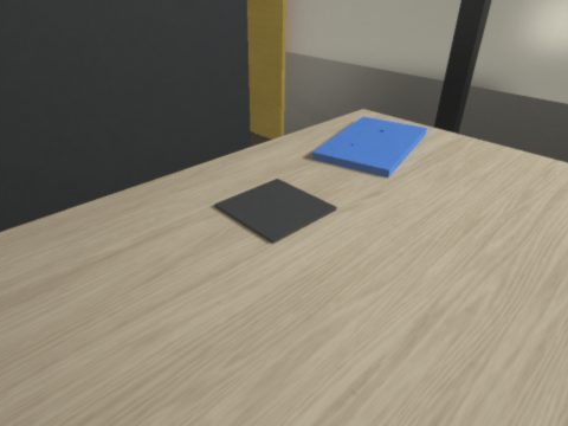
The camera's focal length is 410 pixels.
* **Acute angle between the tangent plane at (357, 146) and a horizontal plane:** 0°
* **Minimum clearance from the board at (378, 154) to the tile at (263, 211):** 3.4 inches
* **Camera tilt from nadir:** 59°
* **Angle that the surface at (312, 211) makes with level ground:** 1°
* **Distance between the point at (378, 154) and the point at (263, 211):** 8.4 inches
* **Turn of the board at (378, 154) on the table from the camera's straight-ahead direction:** 30°
